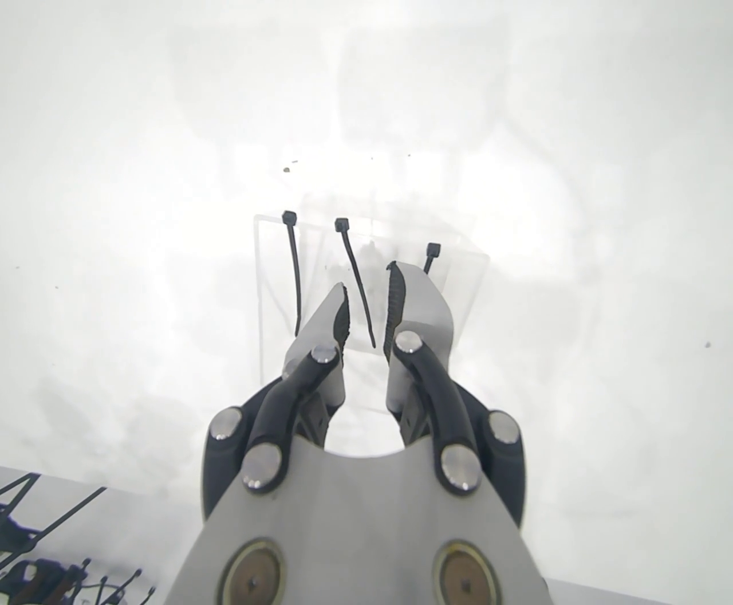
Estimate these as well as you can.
1. Estimate the camera's range to the point at (495, 275). Report lengths in inches.
5.6
2. Estimate the camera's range to the point at (406, 526). Report lengths in inches.
2.0
3. Estimate the camera's range to the point at (595, 356). Report lengths in inches.
6.1
4. Estimate the camera's range to the point at (137, 558). Report lengths in inches.
90.8
5. Estimate the camera's range to the point at (274, 283). Report lengths in inches.
6.2
6. Estimate the camera's range to the point at (510, 50). Report lengths in inches.
3.9
7. Looking at this photo, what's the depth of the point at (567, 195)? Report lengths in inches.
4.7
